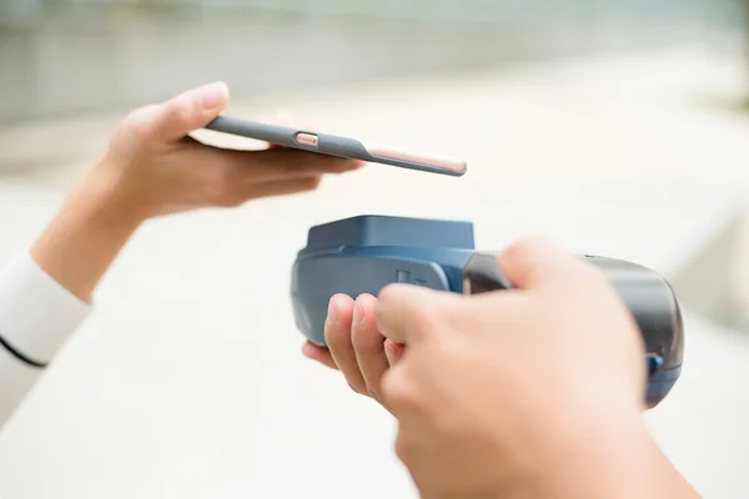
Looking through the camera, the point at (x=61, y=242) is about 65.9 cm away.
From the lens, the point at (x=522, y=261) is about 41.8 cm away.
From the camera's viewpoint, the farther of the point at (x=58, y=382) and the smartphone at (x=337, y=146) is the point at (x=58, y=382).
